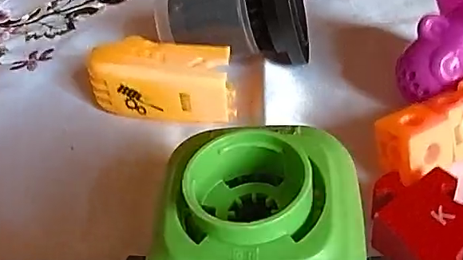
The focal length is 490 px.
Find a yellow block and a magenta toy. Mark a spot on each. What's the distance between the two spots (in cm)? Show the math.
Yellow block: pixel (159, 87), depth ≈ 19.6 cm
Magenta toy: pixel (458, 51), depth ≈ 17.7 cm
Gap across the image ≈ 11.9 cm
Depth gap = 19.6 - 17.7 = 1.9 cm
Total distance = √(gap across the image² + depth gap²) = √(11.9² + 1.9²) = 12.1 cm
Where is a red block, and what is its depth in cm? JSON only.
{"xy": [442, 234], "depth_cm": 13.1}
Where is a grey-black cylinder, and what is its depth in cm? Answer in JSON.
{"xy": [235, 15], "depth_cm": 20.7}
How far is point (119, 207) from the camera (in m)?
0.170
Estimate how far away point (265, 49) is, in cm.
21.6
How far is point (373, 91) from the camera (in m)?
0.210
